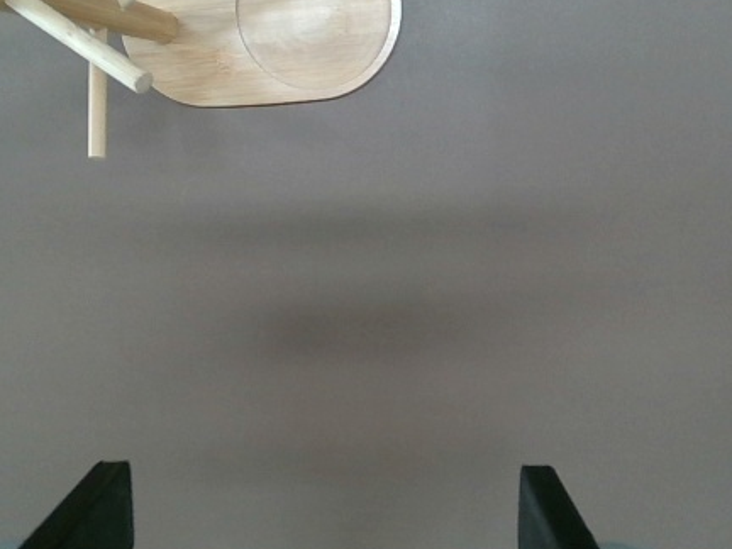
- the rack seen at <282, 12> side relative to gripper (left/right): left
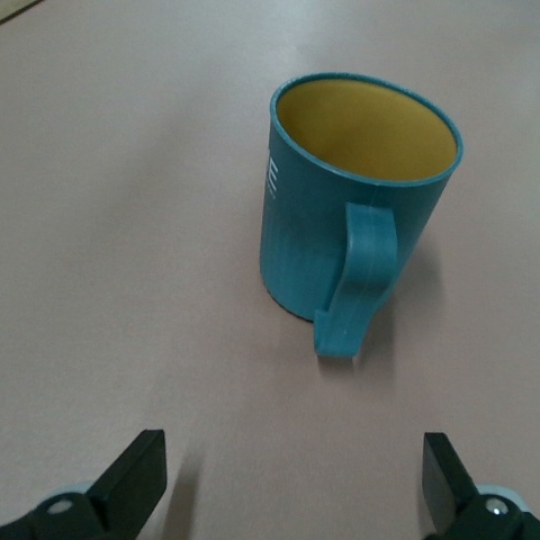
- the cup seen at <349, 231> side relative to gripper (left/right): right
